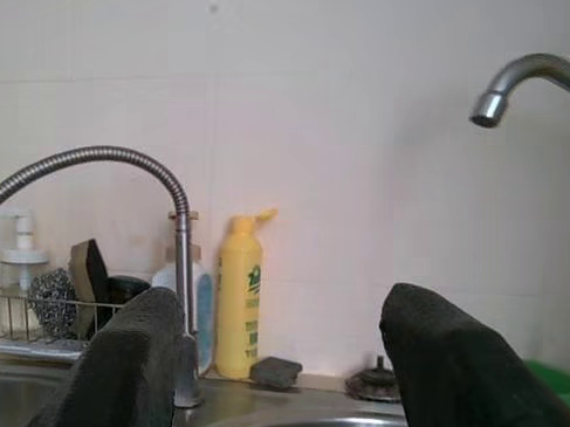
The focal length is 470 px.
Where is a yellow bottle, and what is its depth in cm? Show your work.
Position in the image: (240, 294)
Opposite edges: (228, 378), (250, 215)
Apparent size = √((250 − 228)² + (378 − 215)²) = 164 px
Real size ≈ 19.4 cm
Distance from the camera = focal length × real size ÷ apparent size = 470 × 19.4 ÷ 164 = 55.6 cm
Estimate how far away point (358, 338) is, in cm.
57.4
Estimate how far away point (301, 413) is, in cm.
48.3
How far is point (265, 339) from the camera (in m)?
0.597
